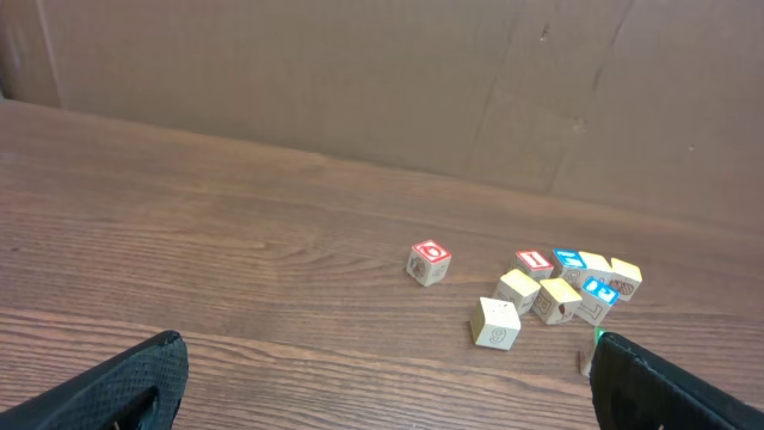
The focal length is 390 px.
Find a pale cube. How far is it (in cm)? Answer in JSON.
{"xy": [598, 294], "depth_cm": 37.3}
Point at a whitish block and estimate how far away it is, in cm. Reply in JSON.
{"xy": [494, 321], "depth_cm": 31.4}
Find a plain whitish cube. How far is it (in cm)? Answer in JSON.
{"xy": [558, 300], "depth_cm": 35.4}
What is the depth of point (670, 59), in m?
0.535
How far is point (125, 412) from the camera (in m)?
0.069
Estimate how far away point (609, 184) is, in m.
0.635
